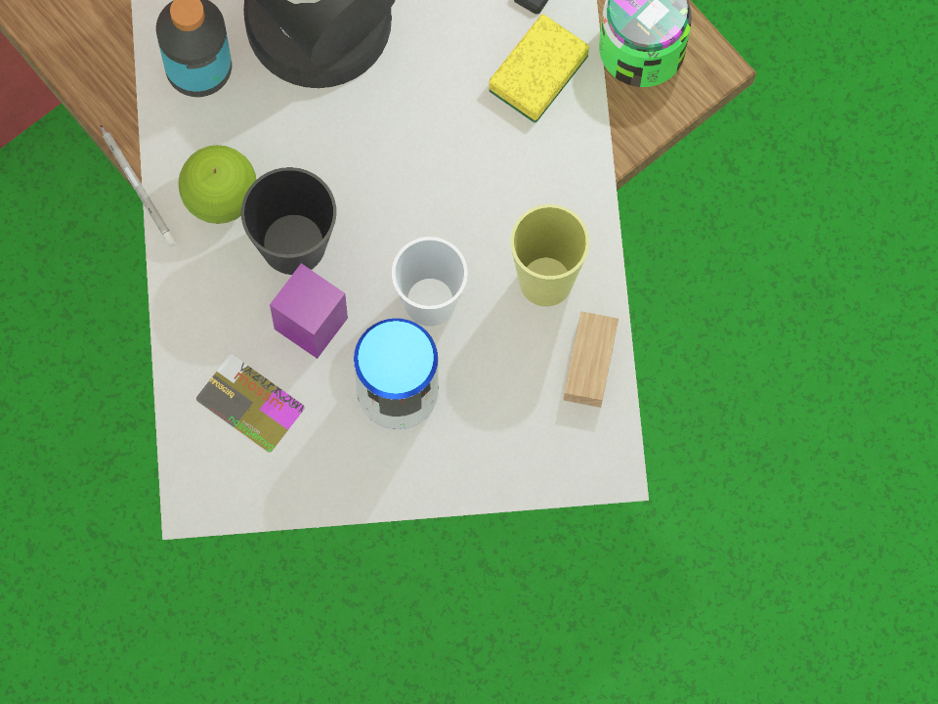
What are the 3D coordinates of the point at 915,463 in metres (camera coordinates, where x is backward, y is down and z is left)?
(-3.761, 0.137, -0.544)

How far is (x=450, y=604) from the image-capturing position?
3708mm

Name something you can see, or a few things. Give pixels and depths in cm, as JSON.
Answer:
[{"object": "can", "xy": [397, 373], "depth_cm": 269.6}, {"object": "cup", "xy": [548, 252], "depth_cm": 282.8}]

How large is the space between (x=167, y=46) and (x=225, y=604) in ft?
3.546

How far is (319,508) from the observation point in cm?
277.4

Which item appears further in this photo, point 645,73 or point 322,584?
point 322,584

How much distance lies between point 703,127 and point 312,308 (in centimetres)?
124.0

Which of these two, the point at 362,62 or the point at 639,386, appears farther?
the point at 639,386

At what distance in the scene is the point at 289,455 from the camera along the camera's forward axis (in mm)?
2788

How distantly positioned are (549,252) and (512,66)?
183mm

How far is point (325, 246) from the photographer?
2.796m

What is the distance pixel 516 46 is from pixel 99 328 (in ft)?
3.561

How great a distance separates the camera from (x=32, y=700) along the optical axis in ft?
12.047

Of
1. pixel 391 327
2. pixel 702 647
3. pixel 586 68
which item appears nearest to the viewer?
pixel 391 327

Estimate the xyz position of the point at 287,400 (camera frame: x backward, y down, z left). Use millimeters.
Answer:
(-2802, 44, 165)

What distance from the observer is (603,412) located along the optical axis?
2.801 m

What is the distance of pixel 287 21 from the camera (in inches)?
109.53

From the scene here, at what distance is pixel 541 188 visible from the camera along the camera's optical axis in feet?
9.390
